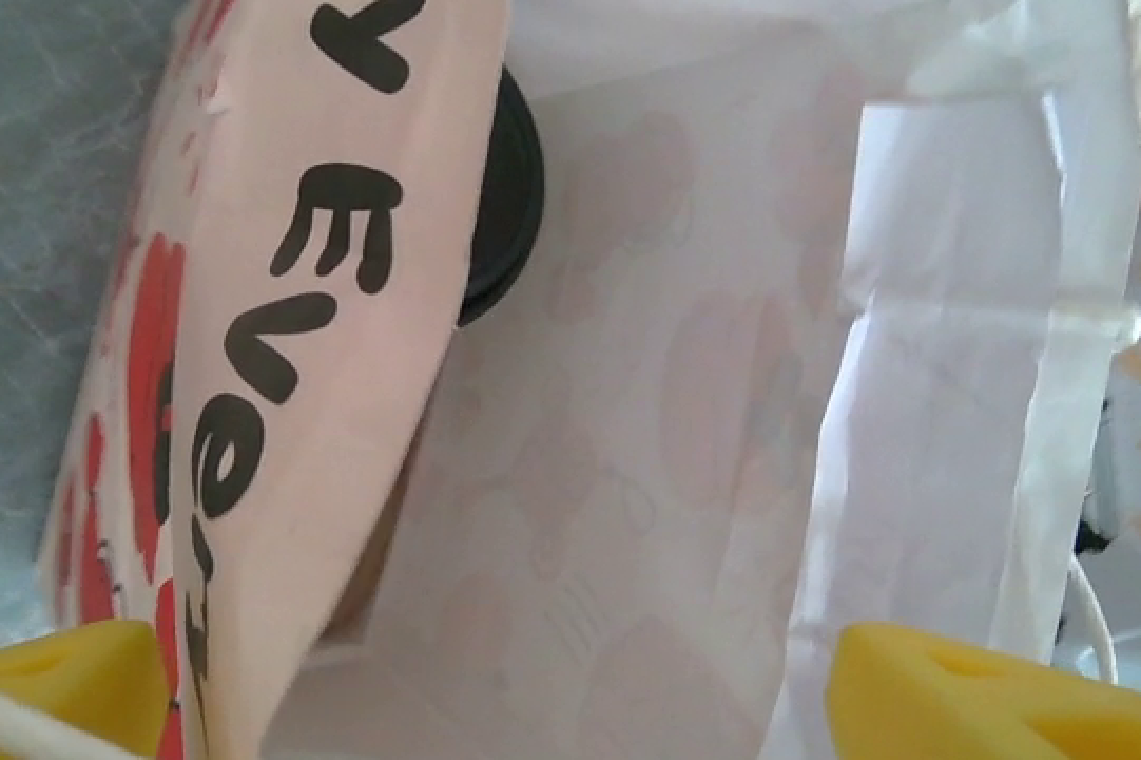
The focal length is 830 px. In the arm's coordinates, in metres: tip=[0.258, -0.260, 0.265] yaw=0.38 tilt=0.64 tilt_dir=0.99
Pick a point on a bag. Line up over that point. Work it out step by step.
Bag: pixel (663, 480)
Going straight down, the gripper lands at: (150, 390)
Offset right in the image ≈ 0.094 m
Offset up in the image ≈ -0.010 m
Image right, in the arm's axes = (cos(yaw), sin(yaw)) = (cos(0.38), sin(0.38)) = (0.929, 0.371)
Image up, in the arm's axes = (-sin(yaw), cos(yaw)) = (-0.371, 0.929)
Move = offset right × image right + offset up × image up = 0.094 × (0.929, 0.371) + (-0.010) × (-0.371, 0.929) = (0.091, 0.026) m
Target = tip + move = (0.258, -0.260) + (0.091, 0.026) = (0.349, -0.234) m
Distance to move = √(0.091² + 0.026²) = 0.095 m
Lined up before moving (within 0.02 m)? 0.095 ≥ 0.02, so no
